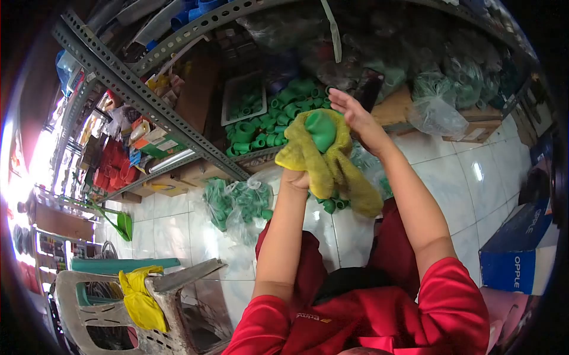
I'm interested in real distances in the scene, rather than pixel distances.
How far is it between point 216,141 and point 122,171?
0.58 metres

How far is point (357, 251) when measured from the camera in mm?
726

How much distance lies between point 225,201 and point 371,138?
2.382 feet

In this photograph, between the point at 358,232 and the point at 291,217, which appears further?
the point at 358,232

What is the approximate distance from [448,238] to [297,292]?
1.125ft

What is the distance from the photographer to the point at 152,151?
0.63 meters

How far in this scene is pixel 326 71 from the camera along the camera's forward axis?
579mm

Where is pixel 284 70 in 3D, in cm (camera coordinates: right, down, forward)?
(-1.0, -43.5, 61.7)

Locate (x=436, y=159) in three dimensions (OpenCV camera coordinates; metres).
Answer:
(0.851, -0.127, 0.781)

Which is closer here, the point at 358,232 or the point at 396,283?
the point at 396,283

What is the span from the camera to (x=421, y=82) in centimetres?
46.9

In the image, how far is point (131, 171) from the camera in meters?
0.66

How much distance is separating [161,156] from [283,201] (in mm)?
660

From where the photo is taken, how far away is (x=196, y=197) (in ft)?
3.01

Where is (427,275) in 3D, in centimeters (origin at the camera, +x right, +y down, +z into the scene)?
(21.0, 14.1, 18.6)

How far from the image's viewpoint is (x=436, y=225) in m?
0.23

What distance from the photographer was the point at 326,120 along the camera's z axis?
0.28 meters

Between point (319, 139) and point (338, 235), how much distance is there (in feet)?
1.98

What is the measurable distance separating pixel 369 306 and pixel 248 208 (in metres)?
0.70

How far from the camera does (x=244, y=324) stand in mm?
209
